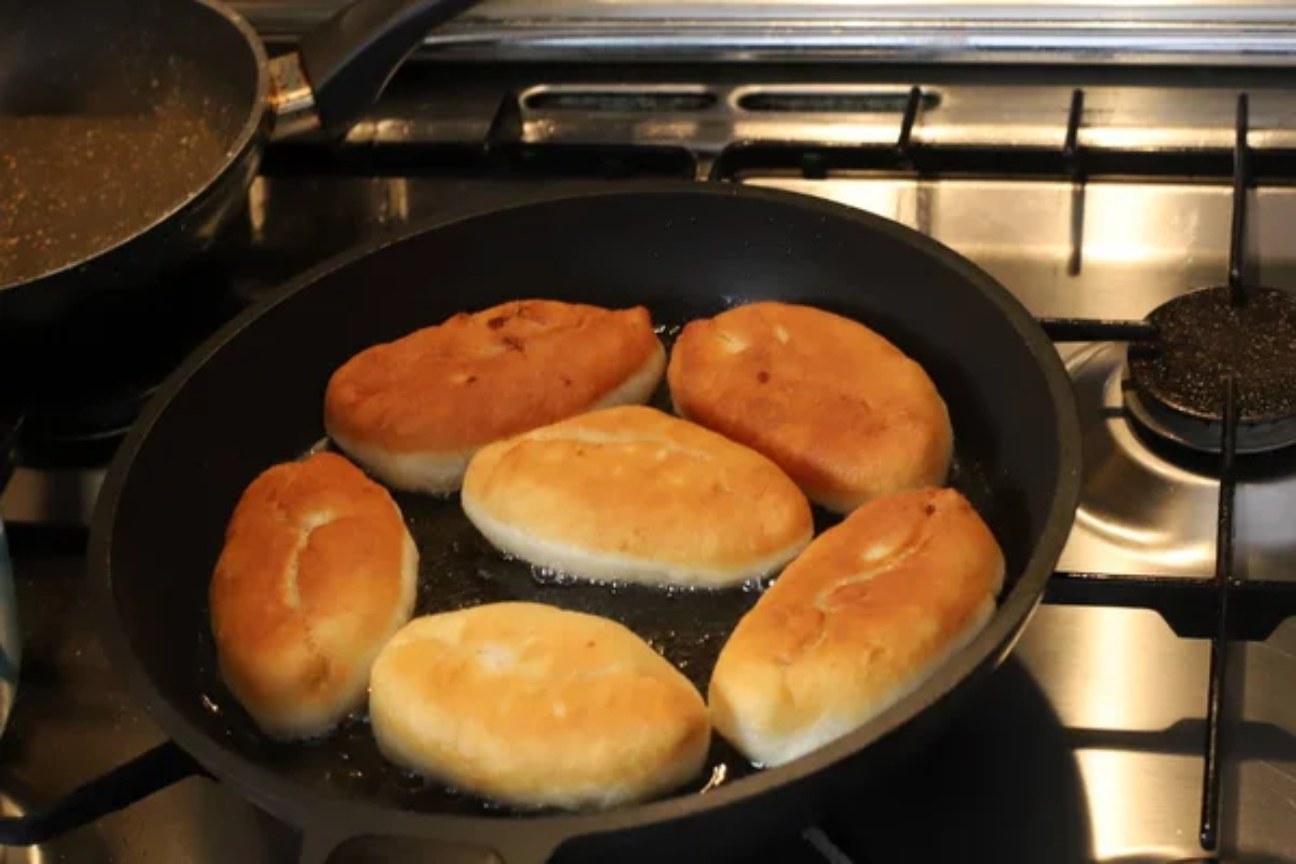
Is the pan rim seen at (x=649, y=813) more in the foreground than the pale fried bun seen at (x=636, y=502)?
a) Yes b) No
a)

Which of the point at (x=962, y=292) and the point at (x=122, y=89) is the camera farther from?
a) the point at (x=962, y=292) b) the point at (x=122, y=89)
b)

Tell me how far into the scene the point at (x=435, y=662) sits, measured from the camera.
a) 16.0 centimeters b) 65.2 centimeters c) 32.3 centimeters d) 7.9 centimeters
b)

